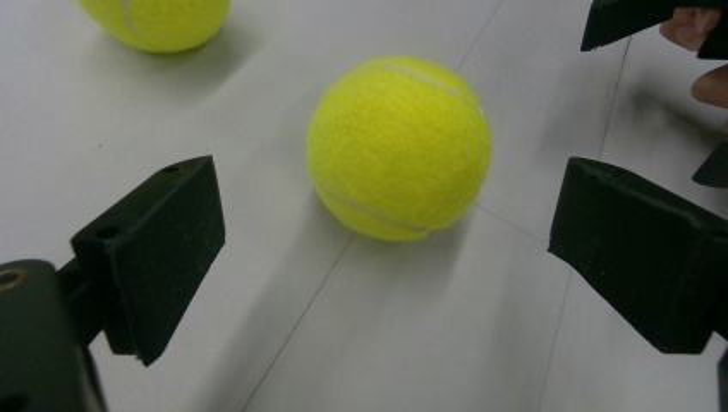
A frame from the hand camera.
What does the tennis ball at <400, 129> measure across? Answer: 61 millimetres.
